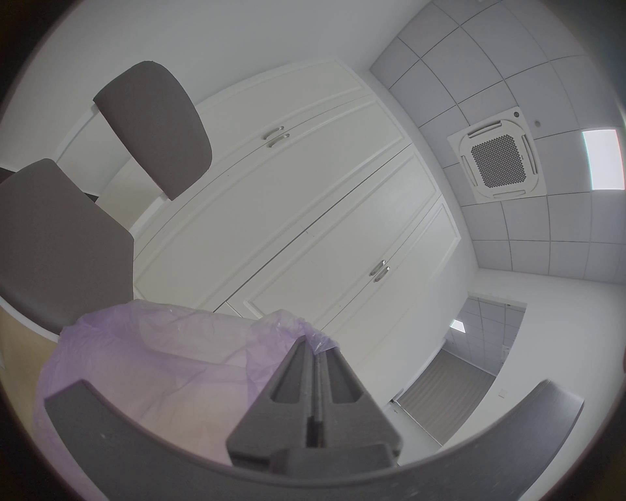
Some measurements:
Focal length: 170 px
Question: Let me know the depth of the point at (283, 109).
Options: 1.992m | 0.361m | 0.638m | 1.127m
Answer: 0.638m

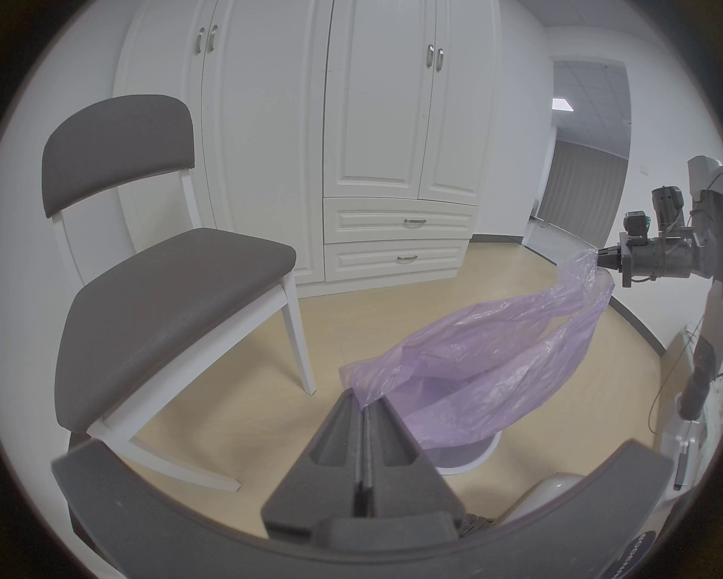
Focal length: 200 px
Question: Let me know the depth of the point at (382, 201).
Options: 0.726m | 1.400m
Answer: 0.726m

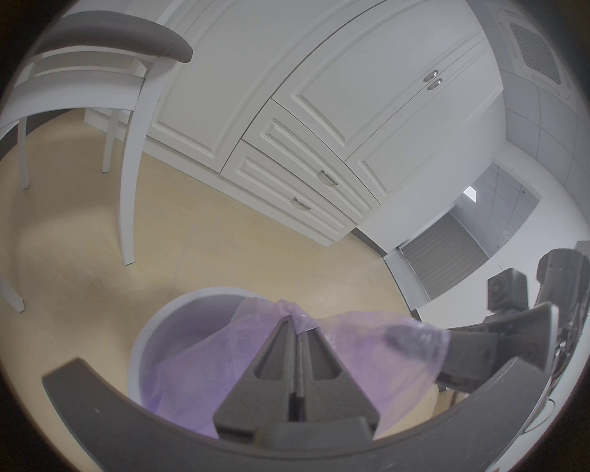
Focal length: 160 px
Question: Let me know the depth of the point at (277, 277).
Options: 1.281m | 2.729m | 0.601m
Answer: 0.601m

